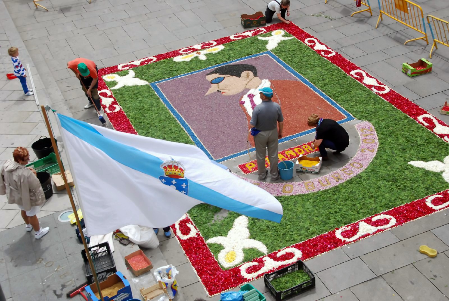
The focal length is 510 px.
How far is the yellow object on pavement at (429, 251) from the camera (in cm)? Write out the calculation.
Endpoints: (419, 247), (436, 255)
Physical size ~ 30.9 cm
Size in pixels = sqrt((436 - 419)**2 + (255 - 247)**2) = 19 px
Distance = focal length * physical size / size in pixels = 510 * 30.9 / 19 = 829.4 cm
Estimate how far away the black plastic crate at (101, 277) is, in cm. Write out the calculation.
Endpoints: (86, 279), (116, 271)
Physical size ~ 45.3 cm
Size in pixels = sqrt((116 - 86)**2 + (279 - 271)**2) = 31 px
Distance = focal length * physical size / size in pixels = 510 * 45.3 / 31 = 745.3 cm
